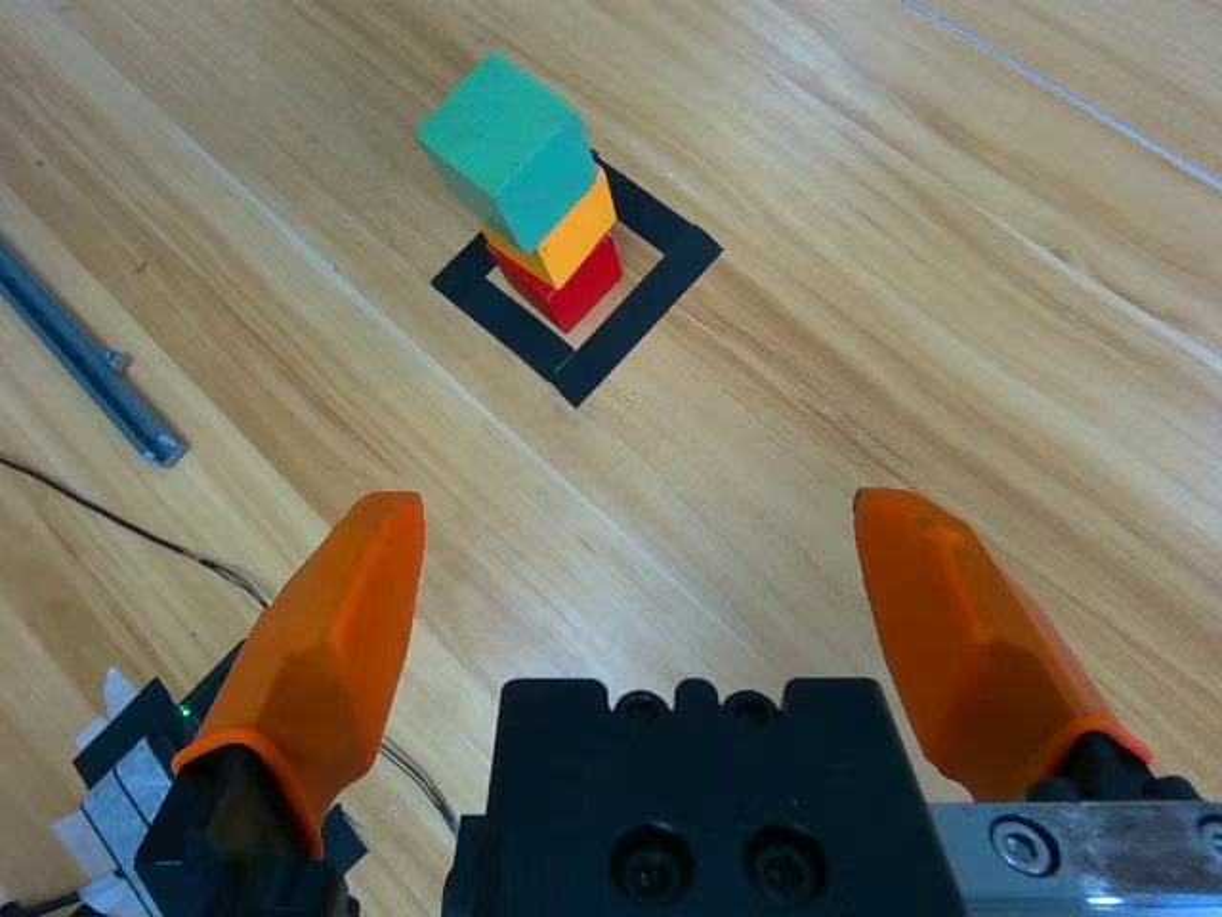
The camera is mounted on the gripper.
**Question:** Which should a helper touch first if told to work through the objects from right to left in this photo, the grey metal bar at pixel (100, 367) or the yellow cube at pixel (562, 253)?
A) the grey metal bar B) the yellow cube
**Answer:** B)

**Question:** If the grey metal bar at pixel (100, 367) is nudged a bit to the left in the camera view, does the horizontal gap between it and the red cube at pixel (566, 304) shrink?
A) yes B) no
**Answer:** B)

